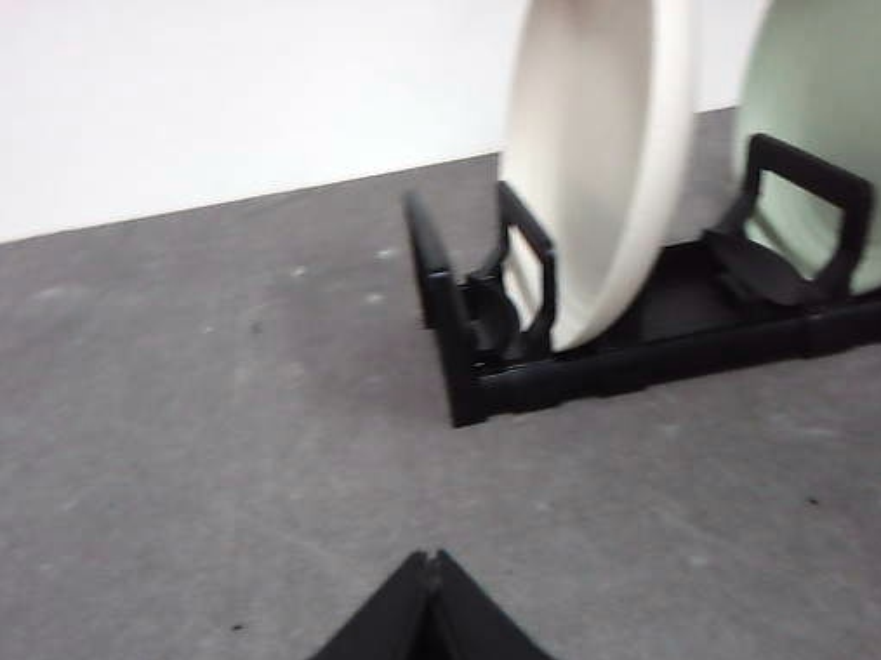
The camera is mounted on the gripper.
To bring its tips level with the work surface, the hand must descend 0.119 m.
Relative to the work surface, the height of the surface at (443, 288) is 0.069 m.
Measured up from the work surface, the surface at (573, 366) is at 0.019 m.
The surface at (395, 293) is 0.000 m above the work surface.
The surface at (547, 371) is 0.019 m above the work surface.
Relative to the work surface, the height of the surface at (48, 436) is 0.000 m.
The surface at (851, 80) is 0.099 m above the work surface.
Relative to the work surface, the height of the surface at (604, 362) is 0.018 m.
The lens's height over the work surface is 0.212 m.
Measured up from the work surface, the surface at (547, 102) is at 0.103 m.
